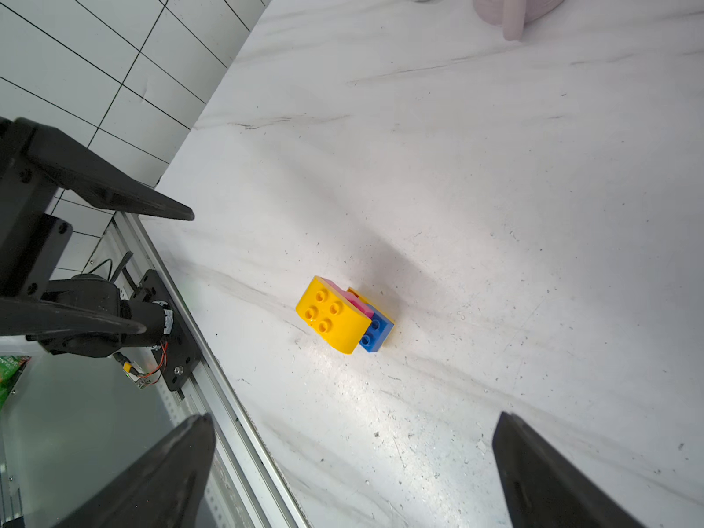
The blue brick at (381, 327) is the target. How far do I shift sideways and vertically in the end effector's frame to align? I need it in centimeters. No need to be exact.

The gripper should go 2 centimeters right and 9 centimeters down.

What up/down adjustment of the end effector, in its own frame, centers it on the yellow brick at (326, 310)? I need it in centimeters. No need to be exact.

Go 5 centimeters down.

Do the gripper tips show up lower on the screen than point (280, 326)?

Yes.

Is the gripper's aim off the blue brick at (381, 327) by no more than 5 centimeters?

No

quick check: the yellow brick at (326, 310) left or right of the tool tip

I'm going with left.

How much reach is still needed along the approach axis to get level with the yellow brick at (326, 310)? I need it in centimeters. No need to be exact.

Roughly 14 centimeters ahead of the tips.

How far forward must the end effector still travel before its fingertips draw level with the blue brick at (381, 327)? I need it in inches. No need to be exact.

7 inches or so.

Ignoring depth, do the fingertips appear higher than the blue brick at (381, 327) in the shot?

No.

